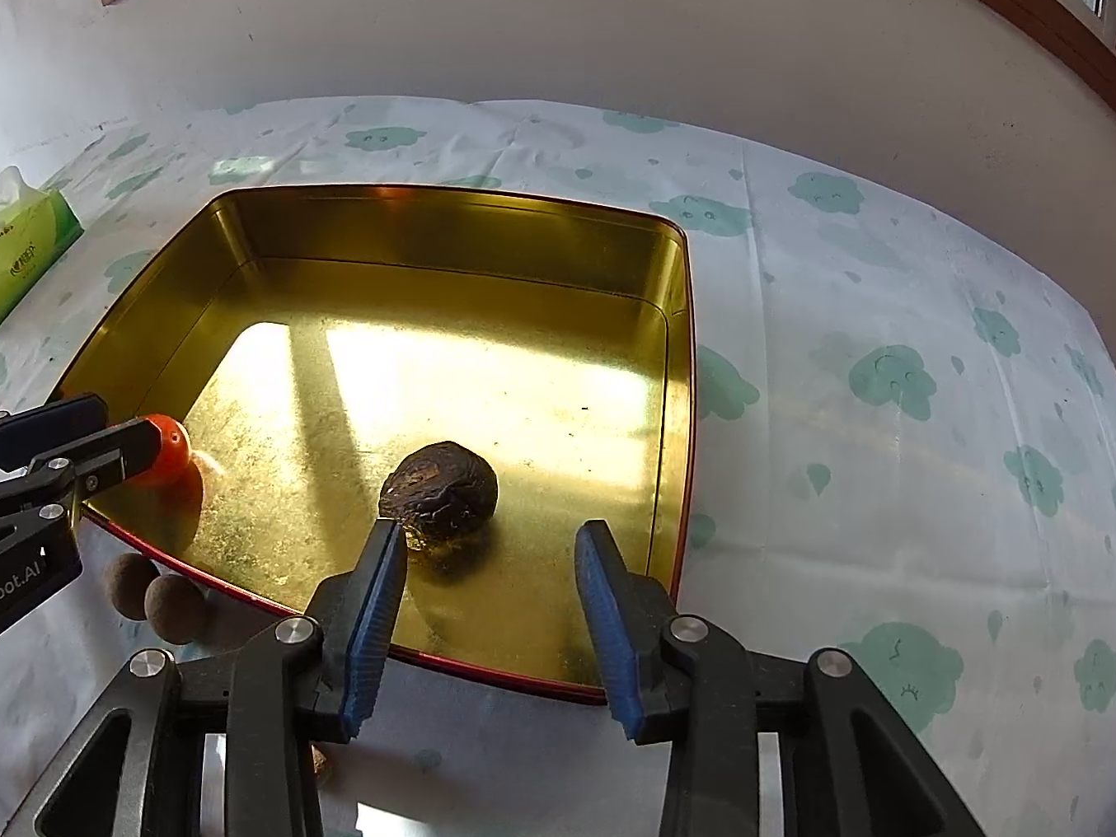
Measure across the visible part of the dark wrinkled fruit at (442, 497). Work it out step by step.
Actual size ≈ 3.1 cm
Opposite edges: (404, 458), (475, 531)
Size in the image = √((475 - 404)² + (531 - 458)²) = 102 px
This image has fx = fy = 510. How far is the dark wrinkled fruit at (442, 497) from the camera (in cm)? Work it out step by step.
Depth = focal length · actual size / size in the image = 510 · 3.1 / 102 = 15.5 cm
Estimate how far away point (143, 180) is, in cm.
37.6
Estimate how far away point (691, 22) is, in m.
0.354
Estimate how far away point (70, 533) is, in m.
0.087
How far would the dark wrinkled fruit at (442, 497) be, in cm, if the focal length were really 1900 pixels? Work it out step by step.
Depth = focal length · actual size / size in the image = 1900 · 3.1 / 102 = 57.7 cm
